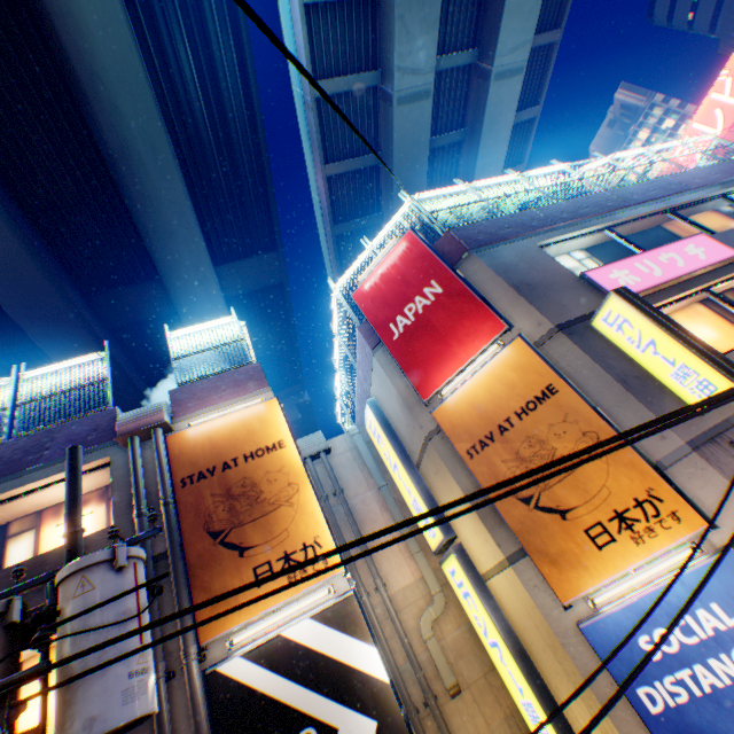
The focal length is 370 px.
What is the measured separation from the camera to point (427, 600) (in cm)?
983

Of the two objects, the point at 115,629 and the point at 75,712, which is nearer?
the point at 75,712

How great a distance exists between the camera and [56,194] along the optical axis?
16094mm

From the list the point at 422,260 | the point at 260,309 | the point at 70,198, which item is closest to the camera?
the point at 422,260

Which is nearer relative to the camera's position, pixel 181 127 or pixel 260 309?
pixel 181 127

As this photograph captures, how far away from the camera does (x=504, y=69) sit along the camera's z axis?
59.2 feet

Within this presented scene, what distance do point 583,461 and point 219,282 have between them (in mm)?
22920

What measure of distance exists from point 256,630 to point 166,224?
17589 mm

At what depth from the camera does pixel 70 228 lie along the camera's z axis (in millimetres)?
17219

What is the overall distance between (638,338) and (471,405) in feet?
11.0

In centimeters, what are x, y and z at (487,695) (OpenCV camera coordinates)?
(285, 775, 866)

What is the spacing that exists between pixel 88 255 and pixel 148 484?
16062 millimetres

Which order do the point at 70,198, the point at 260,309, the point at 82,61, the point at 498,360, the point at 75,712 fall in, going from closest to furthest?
the point at 75,712
the point at 498,360
the point at 82,61
the point at 70,198
the point at 260,309

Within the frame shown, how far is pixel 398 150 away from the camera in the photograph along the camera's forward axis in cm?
1862

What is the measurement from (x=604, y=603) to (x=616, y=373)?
13.4 ft

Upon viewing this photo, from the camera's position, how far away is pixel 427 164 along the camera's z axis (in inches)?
784

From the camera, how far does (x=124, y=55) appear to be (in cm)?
1291

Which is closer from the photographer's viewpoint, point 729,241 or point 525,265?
point 525,265

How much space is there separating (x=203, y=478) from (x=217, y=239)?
1674 centimetres

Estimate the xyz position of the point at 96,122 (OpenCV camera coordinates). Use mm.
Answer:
(-10165, -9216, 13812)

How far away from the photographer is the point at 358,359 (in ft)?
39.8

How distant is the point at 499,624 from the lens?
316 inches

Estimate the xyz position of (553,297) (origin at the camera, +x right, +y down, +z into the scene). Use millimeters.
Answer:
(4221, -1572, 8312)
